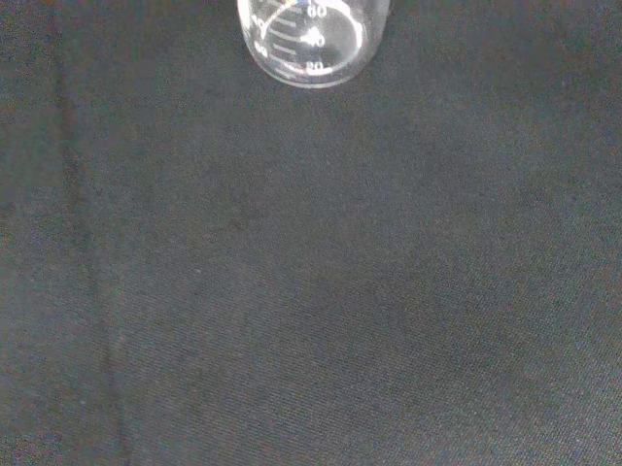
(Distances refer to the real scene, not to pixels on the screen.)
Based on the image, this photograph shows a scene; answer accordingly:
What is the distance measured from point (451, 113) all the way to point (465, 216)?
0.131 ft

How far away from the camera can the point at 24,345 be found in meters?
0.175

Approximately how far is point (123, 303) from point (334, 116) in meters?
0.094

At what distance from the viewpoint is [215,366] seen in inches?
6.85

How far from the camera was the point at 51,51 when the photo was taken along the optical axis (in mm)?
216

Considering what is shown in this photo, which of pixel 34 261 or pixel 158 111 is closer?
pixel 34 261

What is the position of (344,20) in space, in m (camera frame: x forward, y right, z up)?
(0.184, 0.009, 0.066)

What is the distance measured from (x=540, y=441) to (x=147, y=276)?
125 millimetres

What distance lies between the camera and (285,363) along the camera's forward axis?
6.89 inches

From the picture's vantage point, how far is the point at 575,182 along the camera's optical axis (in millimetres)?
201

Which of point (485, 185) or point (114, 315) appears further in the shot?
point (485, 185)

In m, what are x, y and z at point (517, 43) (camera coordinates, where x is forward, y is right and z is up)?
(0.224, 0.076, 0.072)

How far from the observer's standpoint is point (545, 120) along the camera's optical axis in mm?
211

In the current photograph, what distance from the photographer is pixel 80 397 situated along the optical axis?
17.0cm

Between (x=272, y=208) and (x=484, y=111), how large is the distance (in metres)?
0.084

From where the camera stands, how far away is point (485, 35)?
0.225 metres

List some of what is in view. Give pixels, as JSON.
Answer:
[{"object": "beaker", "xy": [311, 45]}]

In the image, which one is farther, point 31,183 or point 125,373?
point 31,183
